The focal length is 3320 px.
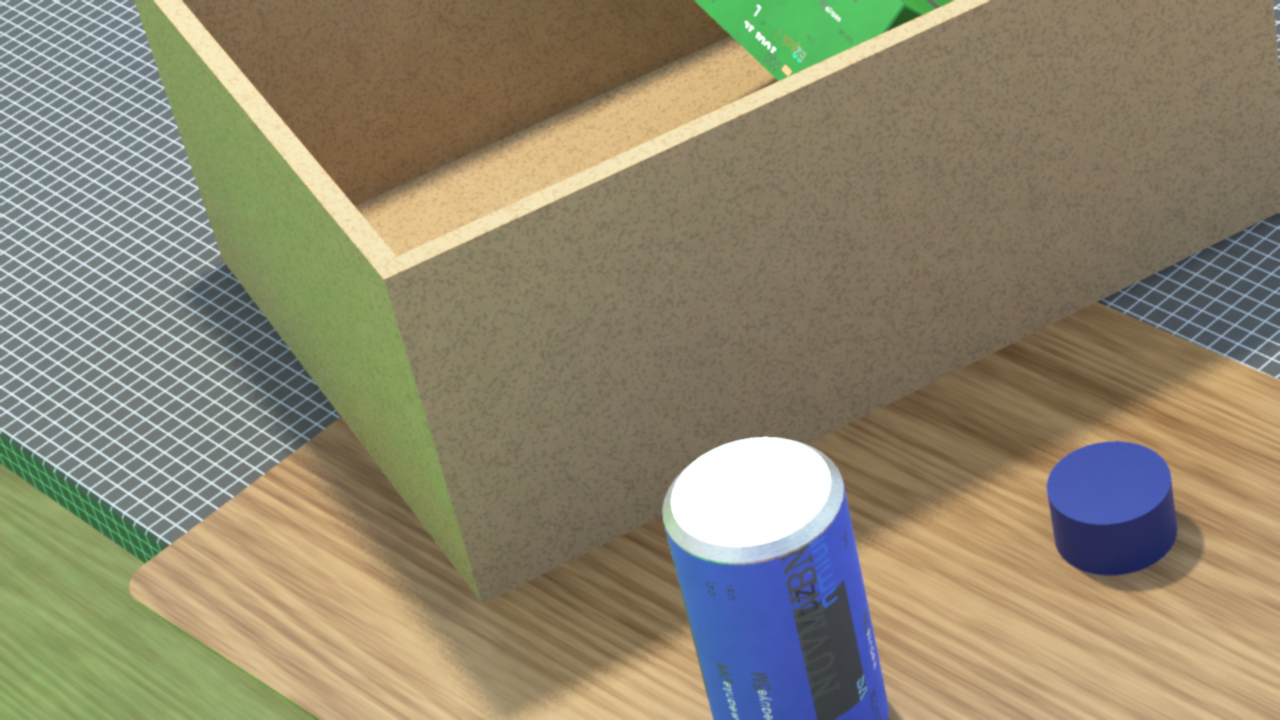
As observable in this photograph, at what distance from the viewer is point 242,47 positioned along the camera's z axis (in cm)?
151.2

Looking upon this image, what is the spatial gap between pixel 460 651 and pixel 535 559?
0.166 ft

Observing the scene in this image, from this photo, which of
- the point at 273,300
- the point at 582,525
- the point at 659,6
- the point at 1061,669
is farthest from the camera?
the point at 659,6

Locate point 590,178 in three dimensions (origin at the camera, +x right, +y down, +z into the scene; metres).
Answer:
(-0.019, -0.070, 1.273)

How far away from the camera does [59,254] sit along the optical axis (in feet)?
5.283

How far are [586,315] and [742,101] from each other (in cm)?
10.4

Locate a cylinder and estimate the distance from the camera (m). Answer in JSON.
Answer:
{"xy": [1112, 508], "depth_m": 1.285}

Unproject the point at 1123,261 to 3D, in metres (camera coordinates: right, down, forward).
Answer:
(0.207, -0.042, 1.423)

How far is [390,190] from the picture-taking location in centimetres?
158.9

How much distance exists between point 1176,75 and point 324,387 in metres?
0.397

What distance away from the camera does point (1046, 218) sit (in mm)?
1389

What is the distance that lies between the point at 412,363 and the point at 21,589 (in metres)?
1.270

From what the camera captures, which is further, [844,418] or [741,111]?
[844,418]

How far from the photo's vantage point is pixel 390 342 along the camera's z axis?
4.232ft

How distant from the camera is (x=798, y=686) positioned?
1.204 m

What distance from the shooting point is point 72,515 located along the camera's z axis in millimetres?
2533

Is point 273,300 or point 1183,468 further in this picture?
point 273,300

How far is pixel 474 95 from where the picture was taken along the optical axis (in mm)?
1584
